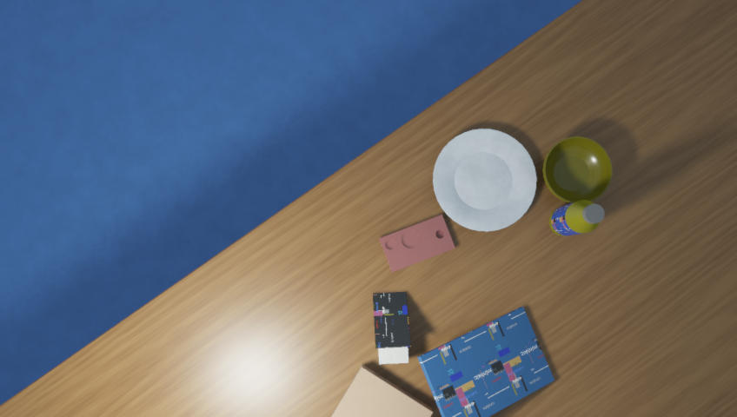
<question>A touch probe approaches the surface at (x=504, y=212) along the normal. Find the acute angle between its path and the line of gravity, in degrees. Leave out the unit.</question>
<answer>20</answer>
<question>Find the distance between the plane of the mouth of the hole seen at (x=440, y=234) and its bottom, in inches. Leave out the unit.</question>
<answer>0.3</answer>
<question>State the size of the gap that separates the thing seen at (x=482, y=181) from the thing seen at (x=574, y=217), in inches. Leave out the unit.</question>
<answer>1.7</answer>
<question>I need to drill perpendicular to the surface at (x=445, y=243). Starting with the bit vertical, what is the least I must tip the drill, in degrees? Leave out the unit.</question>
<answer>1</answer>
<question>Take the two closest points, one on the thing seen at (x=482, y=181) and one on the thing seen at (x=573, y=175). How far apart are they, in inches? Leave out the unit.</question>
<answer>0.5</answer>
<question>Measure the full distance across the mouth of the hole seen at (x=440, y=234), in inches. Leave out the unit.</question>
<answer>0.6</answer>
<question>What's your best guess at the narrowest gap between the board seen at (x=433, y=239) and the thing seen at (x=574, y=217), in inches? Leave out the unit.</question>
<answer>6.9</answer>
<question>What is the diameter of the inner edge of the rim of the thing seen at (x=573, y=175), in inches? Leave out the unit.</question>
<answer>4.5</answer>
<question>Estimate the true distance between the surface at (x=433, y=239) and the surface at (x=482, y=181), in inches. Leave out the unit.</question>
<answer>5.5</answer>
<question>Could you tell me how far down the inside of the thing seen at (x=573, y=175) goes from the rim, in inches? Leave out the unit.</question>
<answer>1.5</answer>
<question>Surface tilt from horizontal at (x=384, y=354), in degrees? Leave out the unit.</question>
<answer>0</answer>
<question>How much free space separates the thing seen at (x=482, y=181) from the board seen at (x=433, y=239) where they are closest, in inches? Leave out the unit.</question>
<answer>0.3</answer>
